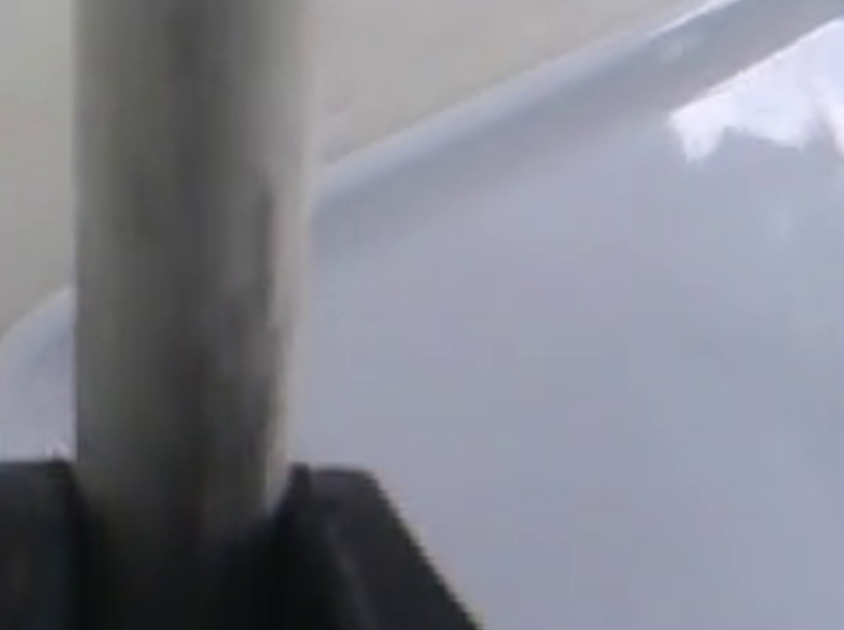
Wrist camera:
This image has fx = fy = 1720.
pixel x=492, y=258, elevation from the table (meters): 0.00
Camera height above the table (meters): 0.30
